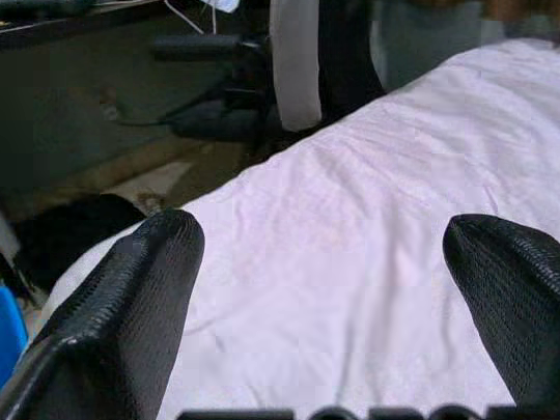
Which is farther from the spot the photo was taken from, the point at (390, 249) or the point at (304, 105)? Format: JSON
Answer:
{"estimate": "point at (304, 105)"}
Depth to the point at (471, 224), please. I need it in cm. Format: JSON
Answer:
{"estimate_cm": 9.5}
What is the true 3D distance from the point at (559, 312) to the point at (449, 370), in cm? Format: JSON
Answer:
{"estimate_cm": 30.4}
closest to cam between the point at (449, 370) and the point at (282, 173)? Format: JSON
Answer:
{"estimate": "point at (449, 370)"}
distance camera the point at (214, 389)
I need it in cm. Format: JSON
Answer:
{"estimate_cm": 34.7}
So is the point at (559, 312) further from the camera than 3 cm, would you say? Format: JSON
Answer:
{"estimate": true}
